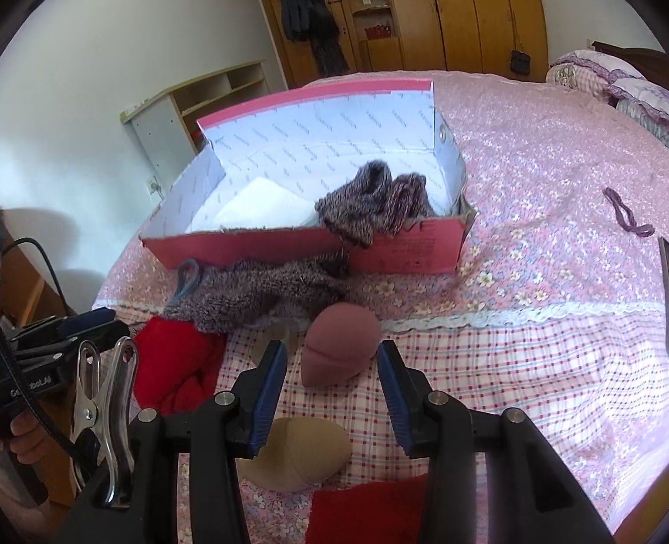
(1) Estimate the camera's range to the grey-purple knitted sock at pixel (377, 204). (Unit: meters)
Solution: The distance from the camera to the grey-purple knitted sock at pixel (377, 204) is 0.150 meters.
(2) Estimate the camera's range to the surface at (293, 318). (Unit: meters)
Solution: The distance from the camera to the surface at (293, 318) is 0.176 meters.
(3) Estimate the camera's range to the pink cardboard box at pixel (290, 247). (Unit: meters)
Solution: The distance from the camera to the pink cardboard box at pixel (290, 247) is 0.170 meters.
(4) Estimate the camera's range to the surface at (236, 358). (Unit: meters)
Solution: The distance from the camera to the surface at (236, 358) is 0.166 meters.
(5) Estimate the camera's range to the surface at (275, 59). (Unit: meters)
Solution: The distance from the camera to the surface at (275, 59) is 2.389 meters.
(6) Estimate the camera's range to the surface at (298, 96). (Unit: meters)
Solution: The distance from the camera to the surface at (298, 96) is 0.226 meters.
